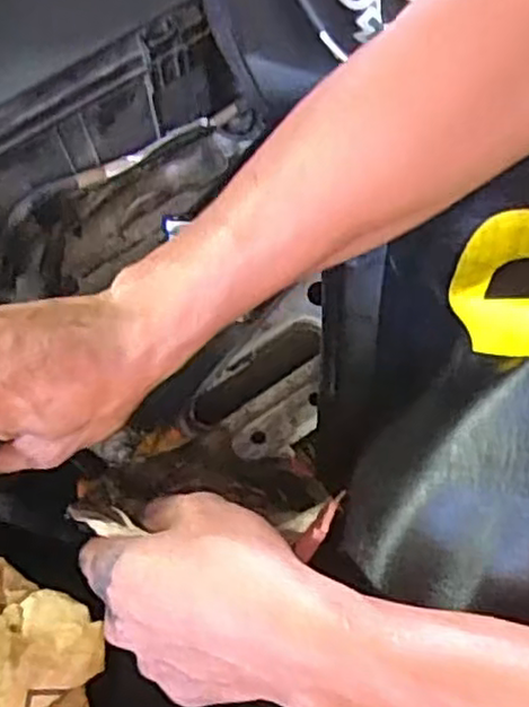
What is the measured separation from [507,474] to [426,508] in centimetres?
4.1

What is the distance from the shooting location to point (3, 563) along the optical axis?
0.42 metres

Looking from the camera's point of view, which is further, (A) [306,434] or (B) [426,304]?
(A) [306,434]

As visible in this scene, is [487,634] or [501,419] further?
[501,419]

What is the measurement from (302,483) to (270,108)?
241 mm

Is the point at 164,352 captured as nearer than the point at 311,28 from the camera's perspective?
Yes

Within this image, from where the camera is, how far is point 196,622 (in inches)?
12.50

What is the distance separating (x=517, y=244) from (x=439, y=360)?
7.0 centimetres

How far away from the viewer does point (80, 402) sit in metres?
0.38

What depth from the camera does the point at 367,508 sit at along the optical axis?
377 millimetres

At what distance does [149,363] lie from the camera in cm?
38.6

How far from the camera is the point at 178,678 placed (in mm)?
343

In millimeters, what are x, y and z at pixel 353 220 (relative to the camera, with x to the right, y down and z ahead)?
(40, -61, 340)

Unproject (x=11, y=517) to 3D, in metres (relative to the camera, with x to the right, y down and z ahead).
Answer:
(-0.173, 0.112, 0.515)

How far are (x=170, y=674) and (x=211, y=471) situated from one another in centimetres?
14.4

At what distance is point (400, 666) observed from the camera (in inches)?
11.17

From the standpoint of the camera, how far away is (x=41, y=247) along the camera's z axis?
20.66 inches

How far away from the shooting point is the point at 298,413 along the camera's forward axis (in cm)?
54.7

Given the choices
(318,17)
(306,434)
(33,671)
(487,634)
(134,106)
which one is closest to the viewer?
(487,634)

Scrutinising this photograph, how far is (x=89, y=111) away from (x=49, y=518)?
10.84 inches

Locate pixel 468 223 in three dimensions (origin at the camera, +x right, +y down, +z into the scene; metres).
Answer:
(0.105, -0.068, 0.386)

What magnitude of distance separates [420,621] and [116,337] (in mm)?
196

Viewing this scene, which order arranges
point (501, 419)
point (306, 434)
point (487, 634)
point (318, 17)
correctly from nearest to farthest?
point (487, 634)
point (501, 419)
point (318, 17)
point (306, 434)
